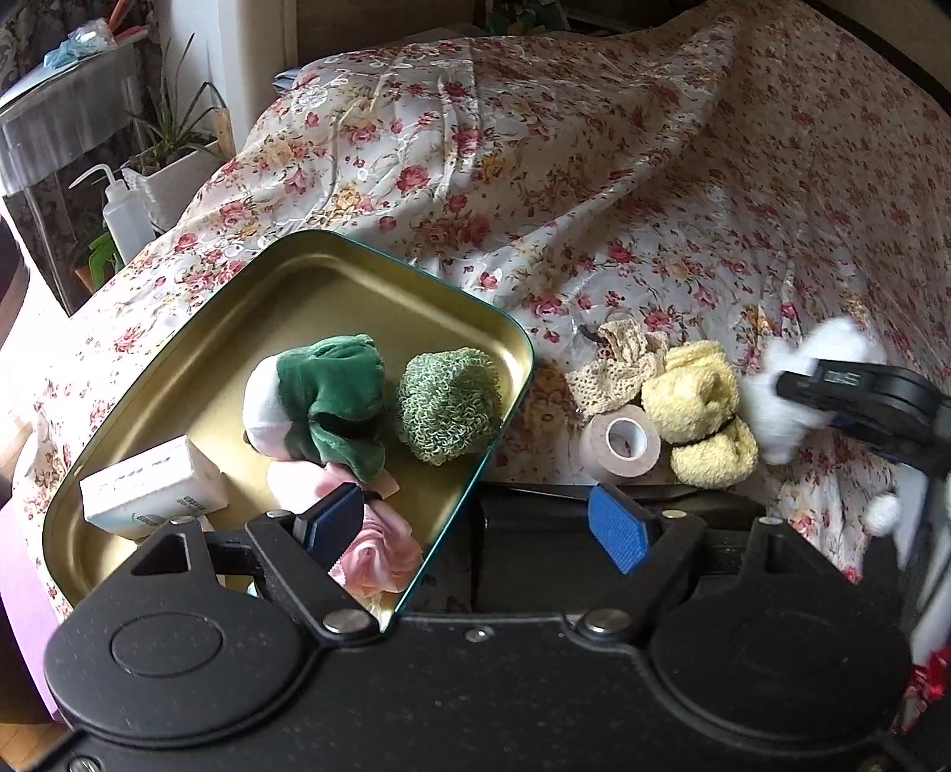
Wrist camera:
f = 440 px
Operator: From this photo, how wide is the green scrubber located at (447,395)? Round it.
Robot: 0.06 m
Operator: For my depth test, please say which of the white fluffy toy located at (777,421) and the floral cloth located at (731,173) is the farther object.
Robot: the floral cloth
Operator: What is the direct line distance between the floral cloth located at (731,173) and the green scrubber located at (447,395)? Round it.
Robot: 0.54 m
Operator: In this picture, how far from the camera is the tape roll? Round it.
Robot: 0.27 m
